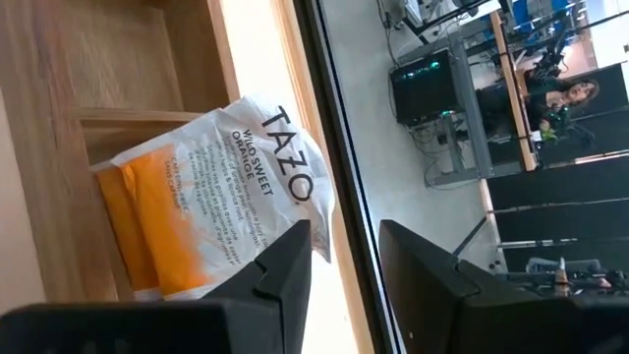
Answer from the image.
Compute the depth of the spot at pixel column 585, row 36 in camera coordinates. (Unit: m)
approx. 2.792 metres
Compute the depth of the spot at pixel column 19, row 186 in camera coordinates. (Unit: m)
approx. 0.128 metres
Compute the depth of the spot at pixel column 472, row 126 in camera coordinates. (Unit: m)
approx. 2.401 metres
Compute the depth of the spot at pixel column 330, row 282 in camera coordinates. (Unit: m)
approx. 0.271 metres
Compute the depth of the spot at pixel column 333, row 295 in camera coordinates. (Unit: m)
approx. 0.270 metres
